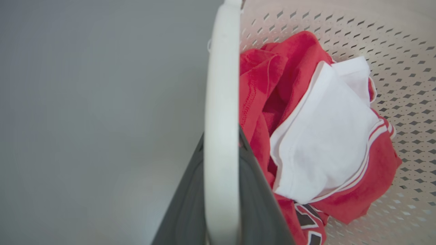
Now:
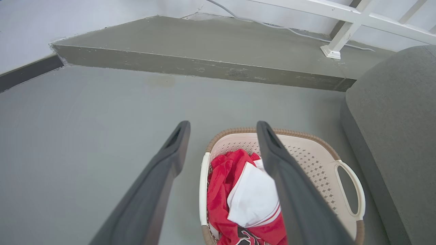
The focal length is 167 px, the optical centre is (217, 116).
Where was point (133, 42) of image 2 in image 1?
out of view
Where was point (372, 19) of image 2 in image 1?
out of view
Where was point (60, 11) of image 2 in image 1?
out of view
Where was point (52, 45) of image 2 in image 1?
out of view
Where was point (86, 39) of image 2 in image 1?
out of view
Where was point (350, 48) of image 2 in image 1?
out of view
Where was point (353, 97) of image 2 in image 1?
out of view
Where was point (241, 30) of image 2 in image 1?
out of view
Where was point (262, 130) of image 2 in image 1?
moved
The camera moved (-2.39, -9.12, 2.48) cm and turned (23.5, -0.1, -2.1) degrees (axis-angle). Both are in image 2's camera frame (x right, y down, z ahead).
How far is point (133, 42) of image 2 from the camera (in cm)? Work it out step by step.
Match in image 1: out of view, so can't triangulate
Estimated depth ≈ 52.6 cm
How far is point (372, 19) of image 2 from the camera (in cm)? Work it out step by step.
Match in image 1: out of view, so can't triangulate
Estimated depth ≈ 56.4 cm
